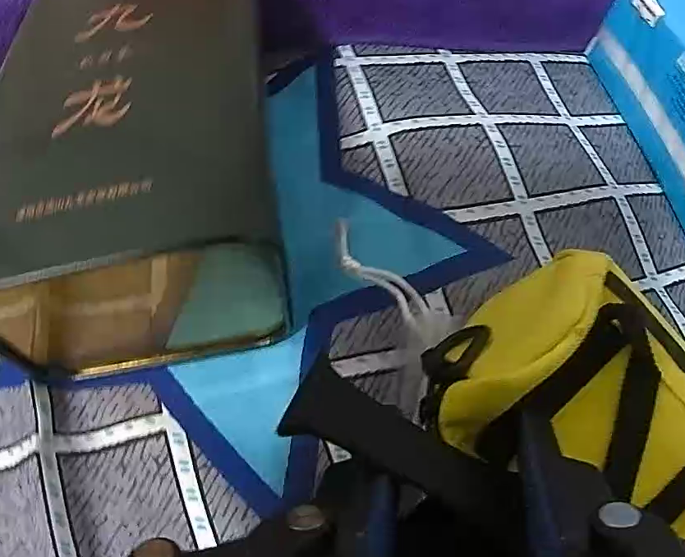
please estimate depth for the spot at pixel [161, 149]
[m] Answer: 0.095 meters.
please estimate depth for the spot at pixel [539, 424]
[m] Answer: 0.102 meters.
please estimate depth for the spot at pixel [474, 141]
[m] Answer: 0.175 meters.
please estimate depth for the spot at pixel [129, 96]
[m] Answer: 0.100 meters.
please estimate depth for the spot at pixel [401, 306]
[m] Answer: 0.147 meters.
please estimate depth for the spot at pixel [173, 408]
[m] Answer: 0.133 meters.
